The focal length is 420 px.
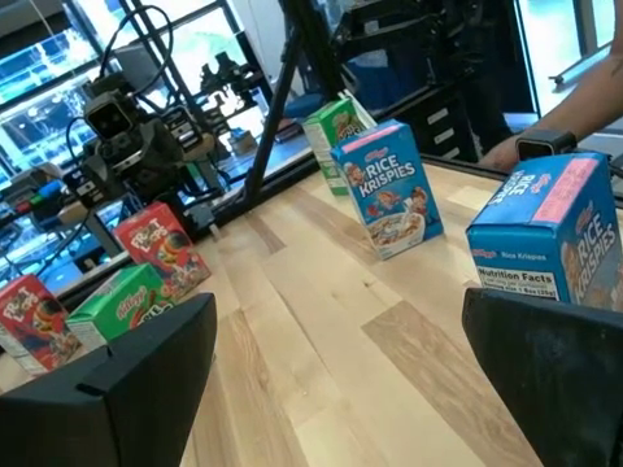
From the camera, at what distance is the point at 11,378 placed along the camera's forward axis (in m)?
0.608

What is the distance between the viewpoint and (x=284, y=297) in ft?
1.540

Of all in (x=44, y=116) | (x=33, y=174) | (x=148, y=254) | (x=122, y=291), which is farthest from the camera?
(x=44, y=116)

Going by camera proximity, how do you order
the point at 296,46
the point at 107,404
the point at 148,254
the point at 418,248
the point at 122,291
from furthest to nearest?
the point at 296,46 → the point at 148,254 → the point at 418,248 → the point at 122,291 → the point at 107,404

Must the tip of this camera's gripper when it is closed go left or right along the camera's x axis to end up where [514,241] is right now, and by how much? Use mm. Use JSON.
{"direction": "right", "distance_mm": 86}

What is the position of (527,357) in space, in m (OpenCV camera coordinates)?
(0.042, 0.024, 0.082)

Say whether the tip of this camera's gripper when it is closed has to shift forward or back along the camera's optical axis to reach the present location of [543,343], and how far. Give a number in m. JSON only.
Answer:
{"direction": "back", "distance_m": 0.032}

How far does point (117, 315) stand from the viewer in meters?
0.389

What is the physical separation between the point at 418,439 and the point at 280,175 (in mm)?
627

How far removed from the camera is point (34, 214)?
3391mm

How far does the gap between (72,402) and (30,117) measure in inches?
187.78

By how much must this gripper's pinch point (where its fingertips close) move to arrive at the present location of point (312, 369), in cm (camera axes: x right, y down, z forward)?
(-0.7, 9.3, 24.0)

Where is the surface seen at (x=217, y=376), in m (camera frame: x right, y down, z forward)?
(-0.089, 0.136, 0.394)

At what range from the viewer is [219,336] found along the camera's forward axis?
0.453m

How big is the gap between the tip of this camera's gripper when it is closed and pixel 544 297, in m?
0.137

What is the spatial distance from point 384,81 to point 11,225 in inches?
132.48

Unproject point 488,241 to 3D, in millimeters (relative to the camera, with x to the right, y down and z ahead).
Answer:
(86, 4, 206)

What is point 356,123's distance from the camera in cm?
62.6

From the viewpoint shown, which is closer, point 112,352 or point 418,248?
point 112,352

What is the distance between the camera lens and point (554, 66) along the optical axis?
300.6 cm

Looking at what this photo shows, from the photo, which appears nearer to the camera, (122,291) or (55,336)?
(122,291)

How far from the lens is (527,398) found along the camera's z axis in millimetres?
83

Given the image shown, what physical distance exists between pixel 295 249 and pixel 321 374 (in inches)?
9.83

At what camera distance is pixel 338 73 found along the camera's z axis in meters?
0.761

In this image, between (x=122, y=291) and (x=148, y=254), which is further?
(x=148, y=254)

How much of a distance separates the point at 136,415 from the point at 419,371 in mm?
267

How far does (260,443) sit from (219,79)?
2353 millimetres
